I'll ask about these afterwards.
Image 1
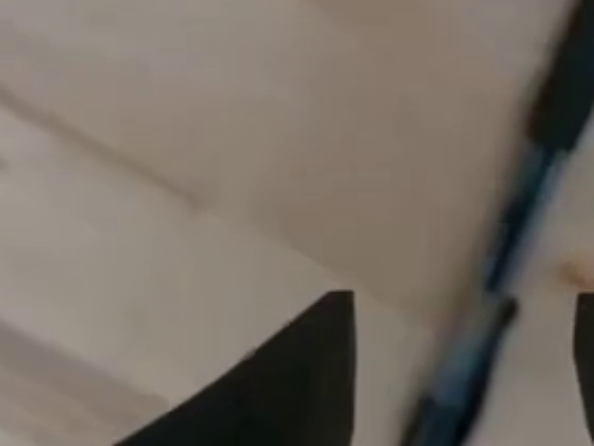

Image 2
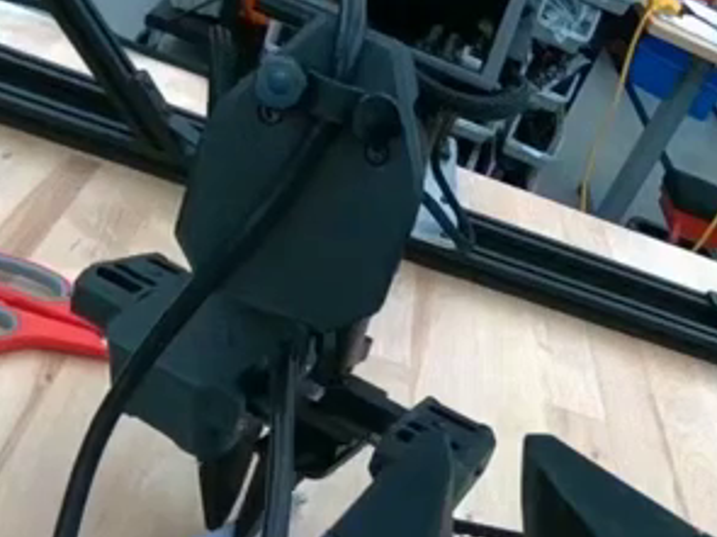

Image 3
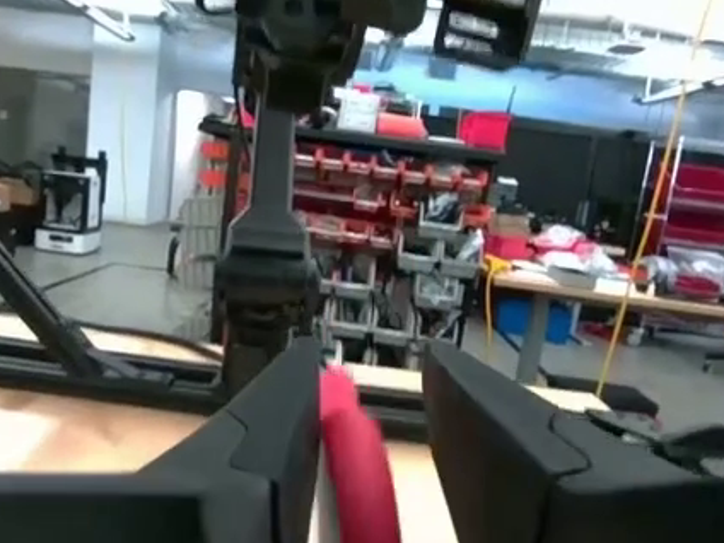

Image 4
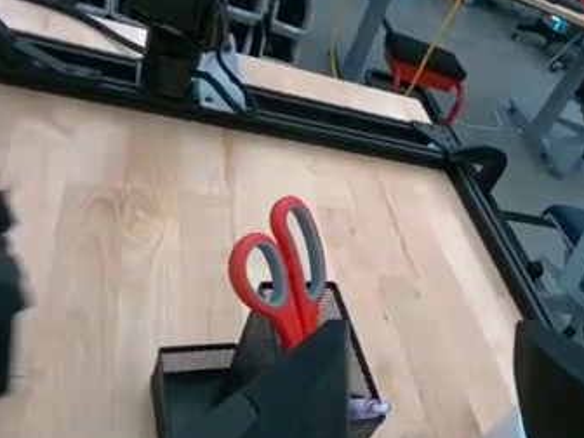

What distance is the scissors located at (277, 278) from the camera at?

32.7 cm

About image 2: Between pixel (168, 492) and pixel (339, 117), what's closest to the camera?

pixel (339, 117)

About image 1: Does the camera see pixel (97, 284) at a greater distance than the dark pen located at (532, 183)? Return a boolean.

true

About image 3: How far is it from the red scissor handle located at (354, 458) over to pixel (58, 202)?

527.3 cm

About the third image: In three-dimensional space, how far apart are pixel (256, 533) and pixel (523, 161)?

423.1 cm

